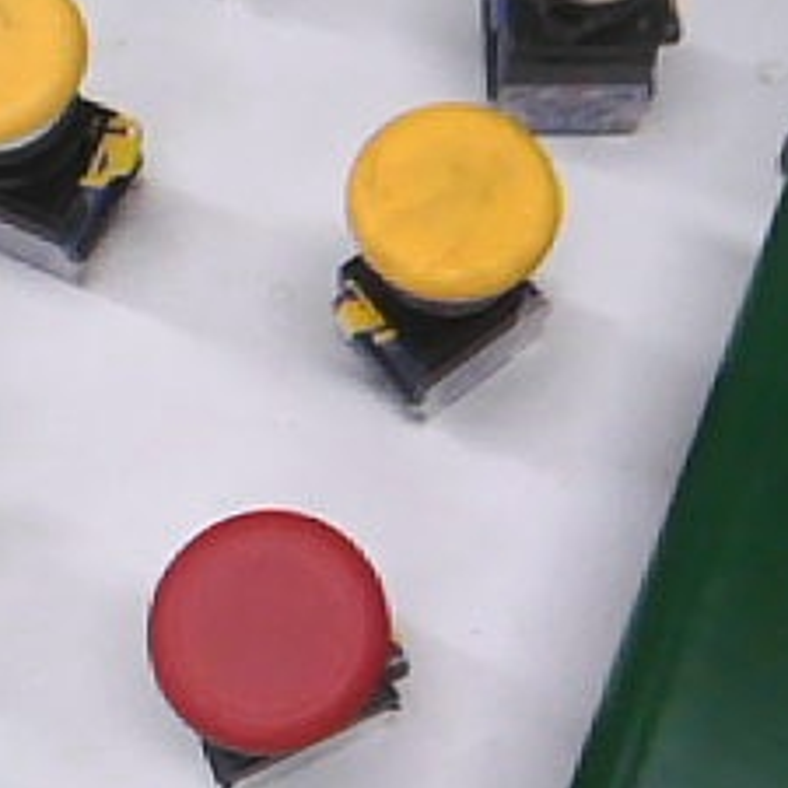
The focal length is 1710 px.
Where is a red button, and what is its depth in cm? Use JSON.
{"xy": [267, 628], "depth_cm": 27.0}
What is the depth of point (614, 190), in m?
0.381
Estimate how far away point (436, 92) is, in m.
0.388
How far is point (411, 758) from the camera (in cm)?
33.5
